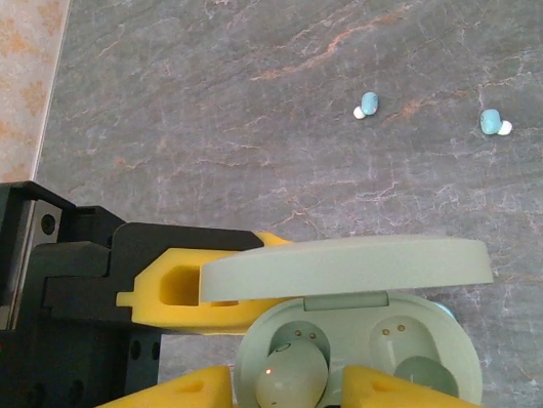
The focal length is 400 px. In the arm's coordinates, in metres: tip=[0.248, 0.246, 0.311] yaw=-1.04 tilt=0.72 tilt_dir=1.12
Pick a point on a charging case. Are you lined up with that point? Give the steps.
Charging case: at (348, 270)
Where the gripper would land if lowered vertically: (287, 384)
Offset right in the picture ~ 0.022 m
Offset up in the picture ~ 0.026 m
Picture right, in the arm's axes = (cos(yaw), sin(yaw)) = (cos(-1.04), sin(-1.04)) = (0.506, -0.862)
Picture up, in the arm's axes = (-sin(yaw), cos(yaw)) = (0.862, 0.506)
Move = offset right * picture right + offset up * picture up = 0.022 * (0.506, -0.862) + 0.026 * (0.862, 0.506) = (0.034, -0.006) m
Target = tip + move = (0.248, 0.246) + (0.034, -0.006) = (0.282, 0.240) m
Distance to move = sqrt(0.034**2 + (-0.006)**2) = 0.035 m
Lined up (within 0.02 m)? 0.035 >= 0.02, so no
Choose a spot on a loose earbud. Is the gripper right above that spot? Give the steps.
Loose earbud: at (370, 102)
Where the gripper would land if lowered vertically: (287, 384)
Offset right in the picture ~ -0.047 m, ignoring height (the point only appears right of the landing spot because of the viewpoint)
Offset up in the picture ~ 0.198 m
Picture right, in the arm's axes = (cos(yaw), sin(yaw)) = (cos(-1.04), sin(-1.04)) = (0.506, -0.862)
Picture up, in the arm's axes = (-sin(yaw), cos(yaw)) = (0.862, 0.506)
Move = offset right * picture right + offset up * picture up = -0.047 * (0.506, -0.862) + 0.198 * (0.862, 0.506) = (0.147, 0.141) m
Target = tip + move = (0.248, 0.246) + (0.147, 0.141) = (0.395, 0.387) m
Distance to move = sqrt(0.147**2 + 0.141**2) = 0.204 m
Lined up (within 0.02 m)? 0.204 >= 0.02, so no
